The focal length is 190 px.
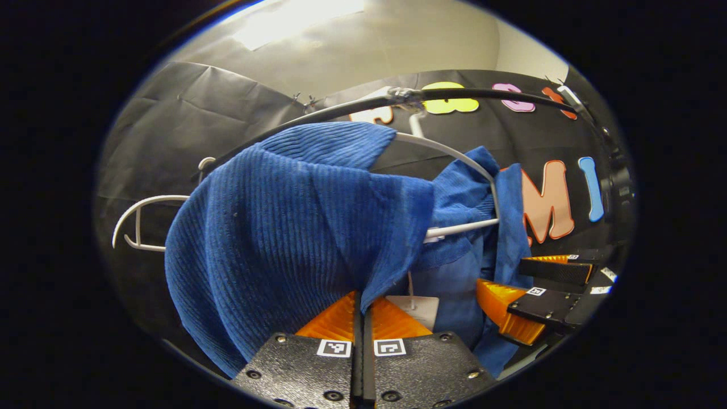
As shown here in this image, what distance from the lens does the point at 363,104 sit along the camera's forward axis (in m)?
0.177

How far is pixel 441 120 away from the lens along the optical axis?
1.768 ft

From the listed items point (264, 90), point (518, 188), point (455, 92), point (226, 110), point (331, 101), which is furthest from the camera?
point (331, 101)

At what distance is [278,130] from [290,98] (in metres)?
0.844

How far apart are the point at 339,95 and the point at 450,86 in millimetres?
572

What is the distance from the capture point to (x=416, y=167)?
0.550m

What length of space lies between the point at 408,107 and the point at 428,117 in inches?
19.64

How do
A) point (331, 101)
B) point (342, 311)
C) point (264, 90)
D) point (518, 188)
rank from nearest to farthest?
point (342, 311)
point (518, 188)
point (264, 90)
point (331, 101)

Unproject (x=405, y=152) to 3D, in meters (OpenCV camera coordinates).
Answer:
(0.141, -0.207, 0.572)

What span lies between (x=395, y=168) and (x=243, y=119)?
2.026 feet

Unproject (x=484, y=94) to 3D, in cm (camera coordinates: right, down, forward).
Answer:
(15.2, -16.0, 14.5)

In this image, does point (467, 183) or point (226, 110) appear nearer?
point (467, 183)

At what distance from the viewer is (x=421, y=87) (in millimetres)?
603

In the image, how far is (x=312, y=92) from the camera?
91.8 cm

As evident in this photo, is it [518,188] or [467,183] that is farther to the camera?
[467,183]

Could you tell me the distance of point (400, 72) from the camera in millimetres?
687

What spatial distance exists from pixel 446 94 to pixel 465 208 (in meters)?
0.154

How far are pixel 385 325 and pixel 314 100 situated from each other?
1186mm

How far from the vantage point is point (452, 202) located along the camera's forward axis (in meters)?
0.187

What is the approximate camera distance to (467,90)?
0.148 m

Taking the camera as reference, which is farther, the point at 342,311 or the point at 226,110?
the point at 226,110

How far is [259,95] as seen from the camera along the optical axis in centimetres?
56.7

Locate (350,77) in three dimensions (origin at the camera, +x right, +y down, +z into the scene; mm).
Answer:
(-77, -875, 817)
